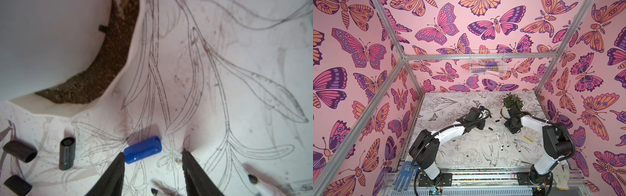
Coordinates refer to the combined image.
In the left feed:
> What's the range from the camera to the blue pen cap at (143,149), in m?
0.098 m.
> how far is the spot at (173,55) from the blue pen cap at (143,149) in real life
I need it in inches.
3.0 in.
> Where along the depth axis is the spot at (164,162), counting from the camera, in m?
0.108 m.
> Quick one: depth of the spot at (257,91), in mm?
73 mm.
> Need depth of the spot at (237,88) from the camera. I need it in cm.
7.5 cm.
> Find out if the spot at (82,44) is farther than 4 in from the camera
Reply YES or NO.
NO.
